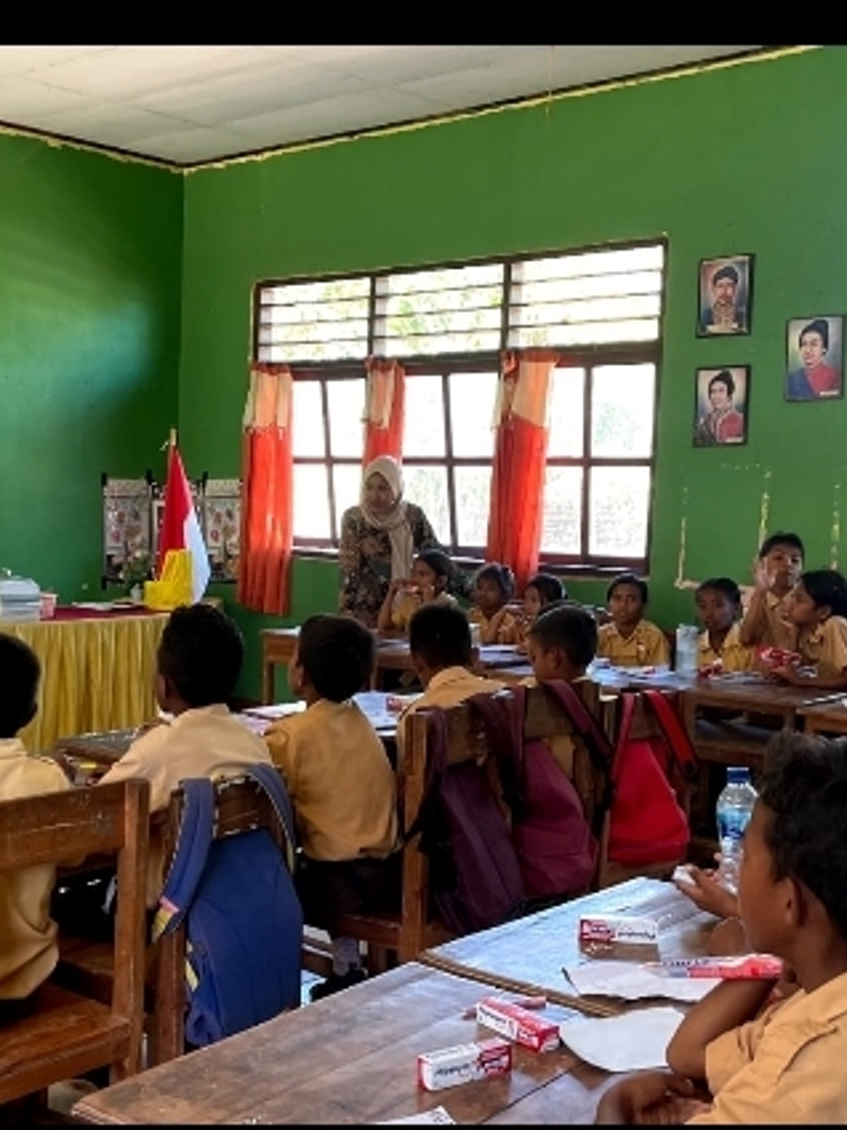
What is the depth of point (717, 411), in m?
5.887
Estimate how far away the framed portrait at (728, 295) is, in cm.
588.3
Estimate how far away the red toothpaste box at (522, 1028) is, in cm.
153.0
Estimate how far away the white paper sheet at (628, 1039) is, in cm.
153.0
